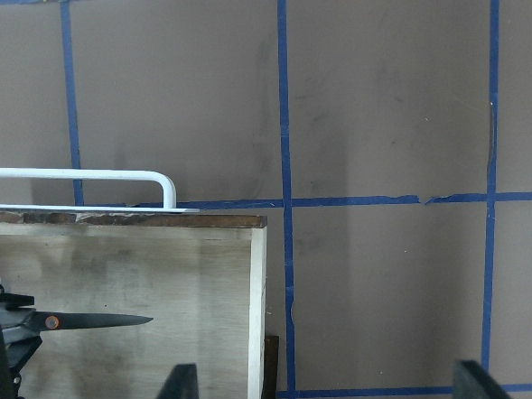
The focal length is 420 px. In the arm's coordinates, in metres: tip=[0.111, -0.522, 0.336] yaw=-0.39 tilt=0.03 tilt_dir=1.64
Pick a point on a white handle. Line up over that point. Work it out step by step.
White handle: pixel (47, 173)
Spot straight below the gripper: (306, 248)
Offset right in the image ~ -0.210 m
Offset up in the image ~ 0.085 m
Image right, in the arm's axes = (cos(yaw), sin(yaw)) = (cos(-0.39), sin(-0.39)) = (0.925, -0.380)
Image up, in the arm's axes = (-sin(yaw), cos(yaw)) = (0.380, 0.925)
Move = offset right * image right + offset up * image up = -0.210 * (0.925, -0.380) + 0.085 * (0.380, 0.925) = (-0.162, 0.158) m
New position = tip + move = (0.111, -0.522) + (-0.162, 0.158) = (-0.051, -0.364) m
Distance to move = sqrt((-0.162)**2 + 0.158**2) = 0.226 m
Lined up before the move (within 0.02 m)? 0.226 >= 0.02, so no
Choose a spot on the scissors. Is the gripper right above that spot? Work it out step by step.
Scissors: pixel (23, 324)
Spot straight below the gripper: (306, 248)
Offset right in the image ~ -0.225 m
Offset up in the image ~ -0.033 m
Image right, in the arm's axes = (cos(yaw), sin(yaw)) = (cos(-0.39), sin(-0.39)) = (0.925, -0.380)
Image up, in the arm's axes = (-sin(yaw), cos(yaw)) = (0.380, 0.925)
Move = offset right * image right + offset up * image up = -0.225 * (0.925, -0.380) + (-0.033) * (0.380, 0.925) = (-0.221, 0.055) m
New position = tip + move = (0.111, -0.522) + (-0.221, 0.055) = (-0.110, -0.467) m
Distance to move = sqrt((-0.221)**2 + 0.055**2) = 0.228 m
Lined up (within 0.02 m)? 0.228 >= 0.02, so no
